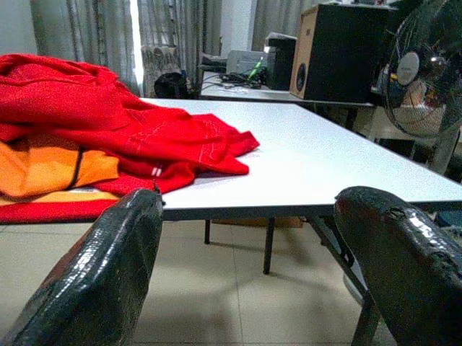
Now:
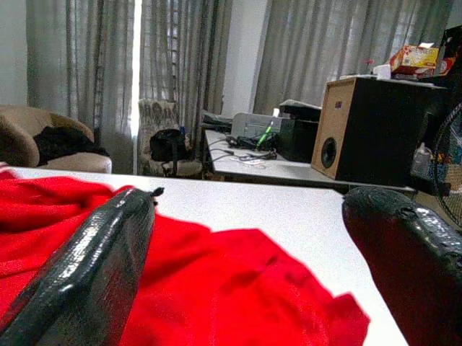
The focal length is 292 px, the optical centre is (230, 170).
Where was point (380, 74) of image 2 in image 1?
[344, 0]
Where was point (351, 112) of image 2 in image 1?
[316, 37]
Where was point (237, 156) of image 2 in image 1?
[224, 86]
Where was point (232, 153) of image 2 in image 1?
[221, 85]
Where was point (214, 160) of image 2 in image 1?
[203, 89]
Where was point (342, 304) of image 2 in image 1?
[243, 135]
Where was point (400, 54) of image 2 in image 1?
out of view
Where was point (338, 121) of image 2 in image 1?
[307, 47]
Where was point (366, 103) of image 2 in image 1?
[328, 28]
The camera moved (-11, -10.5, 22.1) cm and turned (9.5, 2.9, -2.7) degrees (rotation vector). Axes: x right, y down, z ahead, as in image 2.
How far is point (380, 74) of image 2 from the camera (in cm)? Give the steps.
In image 1: (344, 0)
Lens distortion: small
With the camera's turn undone = (344, 0) rotated by (-9.5, -2.9, 2.7) degrees = (326, 66)
Disparity in x = 326 − 380 = -54 px
Pixels from centre = 326 − 230 = 96 px
Depth = (focal length × move right − pixels from centre × move ahead) / disparity = (292 × (-11) − 96 × 22.1) / (-54) = (-3212 − 2121.6) / (-54) = -5333.6 / (-54) = 98.8 cm
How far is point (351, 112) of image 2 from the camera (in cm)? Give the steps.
In image 1: (316, 37)
Lens distortion: small
With the camera's turn undone = (316, 37) rotated by (-9.5, -2.9, 2.7) degrees = (300, 97)
Disparity in x = 300 − 351 = -51 px
Pixels from centre = 300 − 230 = 70 px
Depth = (focal length × move right − pixels from centre × move ahead) / disparity = (292 × (-11) − 70 × 22.1) / (-51) = (-3212 − 1547) / (-51) = -4759 / (-51) = 93.3 cm
